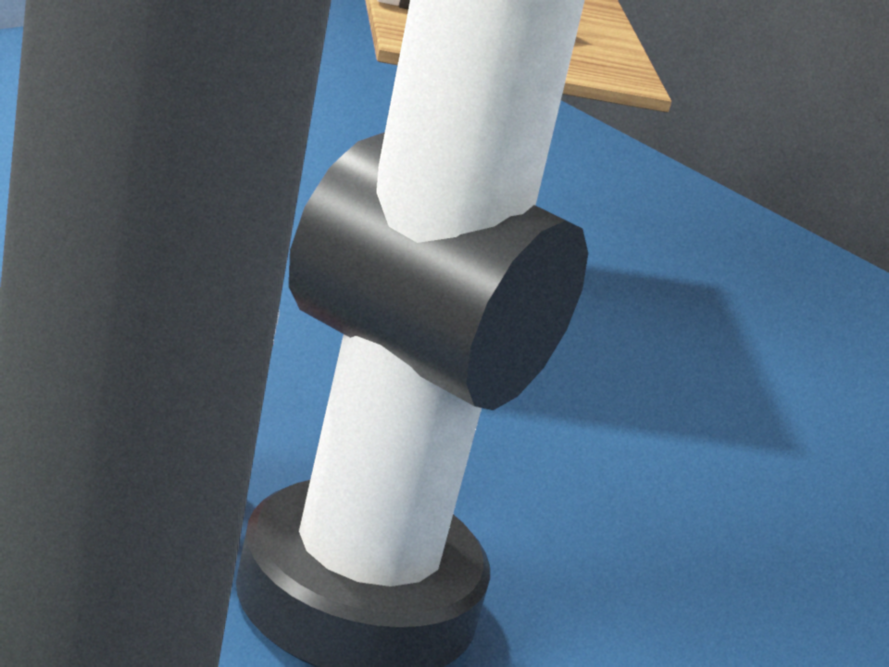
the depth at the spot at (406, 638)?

80.0cm

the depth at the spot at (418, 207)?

73.2cm

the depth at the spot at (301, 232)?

76.0cm

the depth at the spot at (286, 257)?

38.5cm

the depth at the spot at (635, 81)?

102.8cm

